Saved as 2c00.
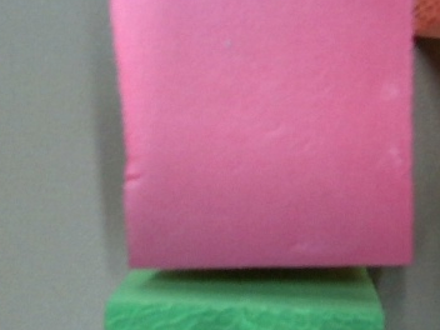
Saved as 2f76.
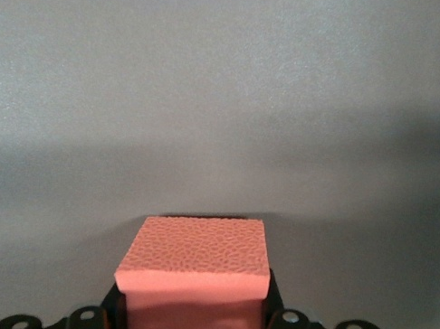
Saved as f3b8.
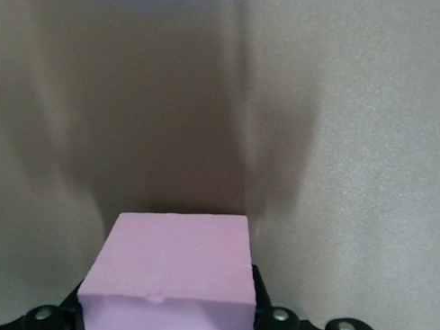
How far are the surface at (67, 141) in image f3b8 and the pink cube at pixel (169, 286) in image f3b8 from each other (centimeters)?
9.0 cm
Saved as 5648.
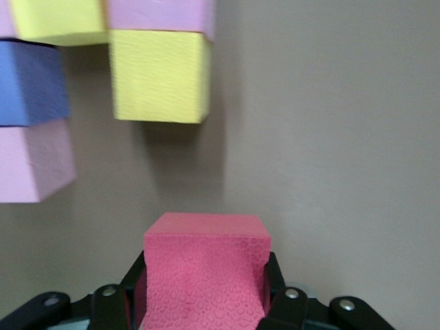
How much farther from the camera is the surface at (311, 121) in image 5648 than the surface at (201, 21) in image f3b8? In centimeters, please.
12.6 cm
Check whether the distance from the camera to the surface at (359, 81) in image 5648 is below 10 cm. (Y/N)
N
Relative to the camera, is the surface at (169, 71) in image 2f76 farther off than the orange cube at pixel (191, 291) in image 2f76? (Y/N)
Y
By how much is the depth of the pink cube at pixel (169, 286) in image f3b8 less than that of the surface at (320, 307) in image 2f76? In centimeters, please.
9.0 cm
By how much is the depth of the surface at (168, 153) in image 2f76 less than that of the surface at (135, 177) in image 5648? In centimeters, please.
9.7 cm
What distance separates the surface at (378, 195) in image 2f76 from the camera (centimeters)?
19.9 cm
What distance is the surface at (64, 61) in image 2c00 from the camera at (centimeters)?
16.0 cm
